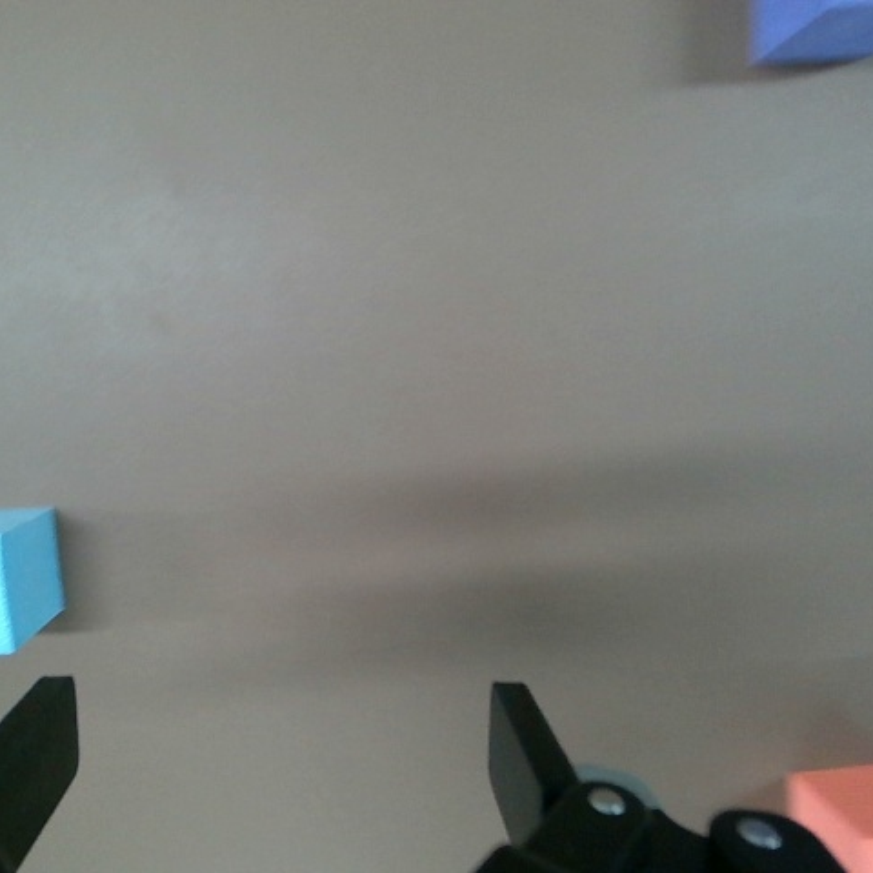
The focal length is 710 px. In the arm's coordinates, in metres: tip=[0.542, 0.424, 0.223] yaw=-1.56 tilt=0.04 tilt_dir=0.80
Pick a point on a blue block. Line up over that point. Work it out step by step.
Blue block: at (793, 31)
Going straight down, the gripper lands at: (324, 511)
Gap right in the image ≈ 0.226 m
Gap up in the image ≈ 0.232 m
Image right, in the arm's axes = (cos(yaw), sin(yaw)) = (cos(-1.56), sin(-1.56)) = (0.011, -1.000)
Image up, in the arm's axes = (-sin(yaw), cos(yaw)) = (1.000, 0.011)
Move = gap right × image right + gap up × image up = 0.226 × (0.011, -1.000) + 0.232 × (1.000, 0.011) = (0.234, -0.223) m
Target = tip + move = (0.542, 0.424) + (0.234, -0.223) = (0.776, 0.201) m
Distance to move = √(0.234² + (-0.223)²) = 0.323 m
Lined up before the move (within 0.02 m)? 0.323 ≥ 0.02, so no
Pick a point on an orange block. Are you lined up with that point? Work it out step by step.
Orange block: at (859, 808)
Going straight down, the gripper lands at: (324, 511)
Gap right in the image ≈ 0.285 m
Gap up in the image ≈ -0.160 m
Image right, in the arm's axes = (cos(yaw), sin(yaw)) = (cos(-1.56), sin(-1.56)) = (0.011, -1.000)
Image up, in the arm's axes = (-sin(yaw), cos(yaw)) = (1.000, 0.011)
Move = gap right × image right + gap up × image up = 0.285 × (0.011, -1.000) + (-0.160) × (1.000, 0.011) = (-0.157, -0.287) m
Target = tip + move = (0.542, 0.424) + (-0.157, -0.287) = (0.385, 0.137) m
Distance to move = √((-0.157)² + (-0.287)²) = 0.327 m
Lined up (within 0.02 m)? 0.327 ≥ 0.02, so no
